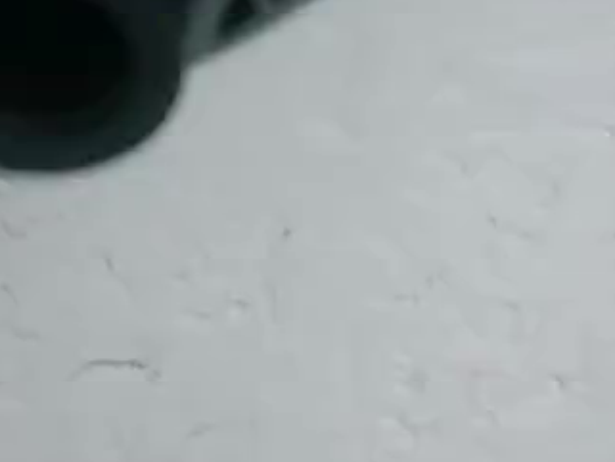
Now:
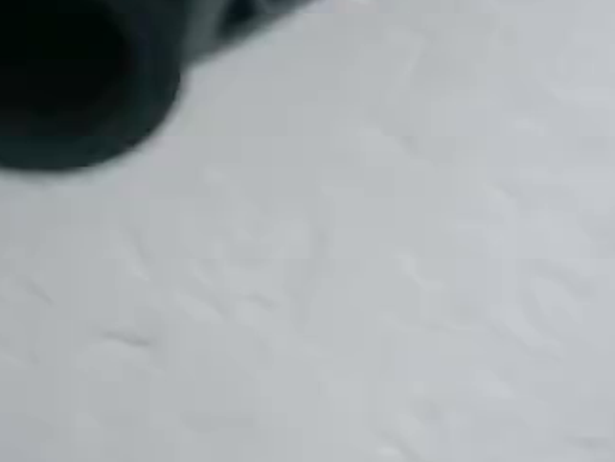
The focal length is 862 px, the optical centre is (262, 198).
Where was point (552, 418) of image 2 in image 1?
[584, 346]
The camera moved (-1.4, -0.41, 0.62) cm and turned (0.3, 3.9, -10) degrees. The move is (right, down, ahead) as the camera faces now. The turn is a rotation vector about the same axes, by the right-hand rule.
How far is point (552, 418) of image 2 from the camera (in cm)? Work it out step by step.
Same point in image 1: (584, 346)
Lens distortion: small
Corrected for the turn = (584, 346) rotated by (-0.3, -3.9, 10) degrees = (489, 395)
Parallax in x = 489 − 552 = -63 px
Pixels from centre = 489 − 262 = 227 px
Depth = (focal length × move right − pixels from centre × move ahead) / parallax = (862 × (-1.4) − 227 × 0.62) / (-63) = (-1206.8 − 140.74) / (-63) = -1347.54 / (-63) = 21.4 cm
